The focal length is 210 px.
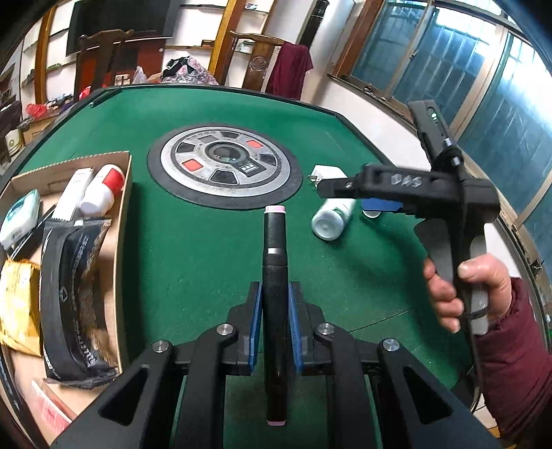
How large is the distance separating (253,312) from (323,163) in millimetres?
328

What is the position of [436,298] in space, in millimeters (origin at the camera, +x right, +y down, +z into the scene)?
(137, 56, 136)

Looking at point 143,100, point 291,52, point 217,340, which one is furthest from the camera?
point 291,52

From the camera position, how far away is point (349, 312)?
0.599 ft

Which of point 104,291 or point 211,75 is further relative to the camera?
point 211,75

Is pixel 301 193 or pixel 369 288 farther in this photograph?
pixel 301 193

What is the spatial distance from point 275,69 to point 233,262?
4.113ft

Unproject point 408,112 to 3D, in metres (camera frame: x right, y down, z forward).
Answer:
(0.890, -0.799, 1.045)

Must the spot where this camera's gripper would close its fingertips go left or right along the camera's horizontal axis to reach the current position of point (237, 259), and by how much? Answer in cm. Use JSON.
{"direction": "left", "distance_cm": 3.3}

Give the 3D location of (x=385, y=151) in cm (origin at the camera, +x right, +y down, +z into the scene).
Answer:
(73.5, -53.8, 120.7)

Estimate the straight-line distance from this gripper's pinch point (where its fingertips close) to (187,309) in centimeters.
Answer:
7.1

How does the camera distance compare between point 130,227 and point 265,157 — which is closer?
point 130,227

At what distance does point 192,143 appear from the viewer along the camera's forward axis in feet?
0.926

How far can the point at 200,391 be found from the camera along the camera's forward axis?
0.152 feet

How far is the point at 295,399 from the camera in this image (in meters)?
0.120

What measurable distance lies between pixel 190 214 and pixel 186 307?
9.6 centimetres

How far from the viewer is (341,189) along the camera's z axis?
162mm

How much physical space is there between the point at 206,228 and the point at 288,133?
301 millimetres

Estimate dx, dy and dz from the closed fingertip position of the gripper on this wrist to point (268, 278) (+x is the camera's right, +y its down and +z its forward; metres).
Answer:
(-0.003, -0.009, -0.016)

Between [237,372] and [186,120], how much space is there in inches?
16.00

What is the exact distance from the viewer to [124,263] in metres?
0.147

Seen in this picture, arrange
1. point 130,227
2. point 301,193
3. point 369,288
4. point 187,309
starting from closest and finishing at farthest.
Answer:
point 187,309 → point 130,227 → point 369,288 → point 301,193

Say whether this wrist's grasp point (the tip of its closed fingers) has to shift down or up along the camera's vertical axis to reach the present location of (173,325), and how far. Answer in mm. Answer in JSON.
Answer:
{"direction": "down", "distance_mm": 33}

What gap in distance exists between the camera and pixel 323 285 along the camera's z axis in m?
0.194

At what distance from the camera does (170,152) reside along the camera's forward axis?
25.5 cm

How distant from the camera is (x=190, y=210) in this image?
0.671 ft

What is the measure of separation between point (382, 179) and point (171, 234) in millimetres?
179
